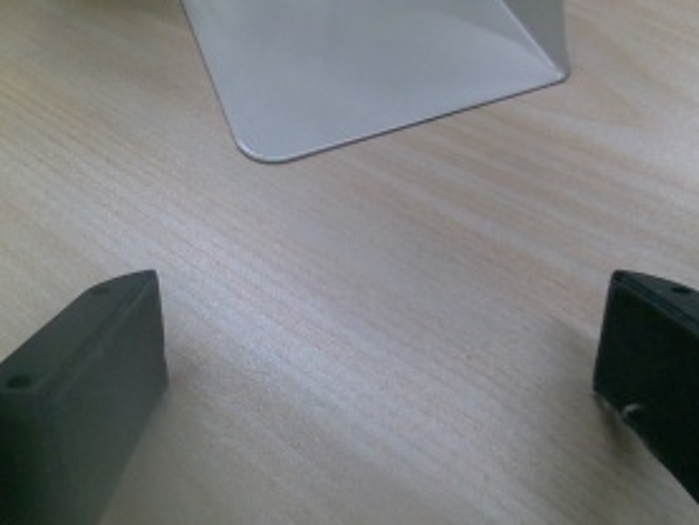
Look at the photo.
Is the camera more than 20 centimetres away from point (238, 495)? True or false?
=> false
How far back is point (604, 59) relative to point (210, 518), as seen by the camera? Give it in cm. Roughly is fine. Tell me briefly.
=> The depth of point (604, 59) exceeds that of point (210, 518) by 6 centimetres.
What's the distance to point (223, 69) from the camera position? Give it in cm. Roughly is fine. Tell me briefly.
=> The camera is separated from point (223, 69) by 14 centimetres.
Tell me the distance from the viewpoint to point (442, 223). Give it in cm. Roughly is fine. Tell me briefly.
=> In camera coordinates, point (442, 223) has a depth of 12 centimetres.
Tell me how far into the scene point (147, 437) sits, measured from the camera. Give it in cm. Roughly is fine. Tell me briefly.
=> Point (147, 437) sits 10 centimetres from the camera.
the camera and point (357, 51) more than 6 centimetres apart? True or false?
=> true
